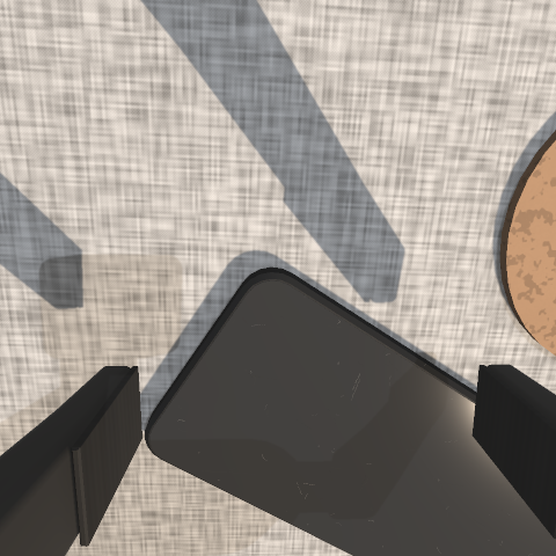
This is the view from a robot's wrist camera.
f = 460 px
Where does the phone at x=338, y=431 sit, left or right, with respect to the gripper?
Right!
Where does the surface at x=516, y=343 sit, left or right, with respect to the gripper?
Right!
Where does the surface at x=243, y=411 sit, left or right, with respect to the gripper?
Left!
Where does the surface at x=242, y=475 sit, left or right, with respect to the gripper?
Left!
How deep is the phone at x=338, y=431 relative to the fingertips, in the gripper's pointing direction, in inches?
1.0 inches or so.
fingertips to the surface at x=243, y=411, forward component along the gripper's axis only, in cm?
That'd be 2.5 centimeters.
